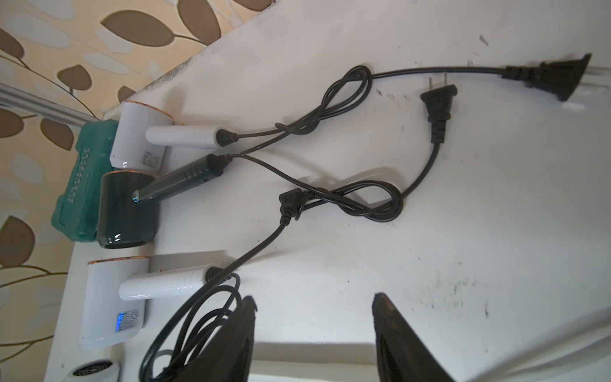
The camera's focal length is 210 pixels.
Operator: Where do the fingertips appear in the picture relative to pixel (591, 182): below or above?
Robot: below
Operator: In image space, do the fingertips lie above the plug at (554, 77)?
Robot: no
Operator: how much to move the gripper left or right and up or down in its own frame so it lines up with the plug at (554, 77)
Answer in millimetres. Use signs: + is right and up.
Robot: [178, 85]
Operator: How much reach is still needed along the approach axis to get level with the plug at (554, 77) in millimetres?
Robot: 113
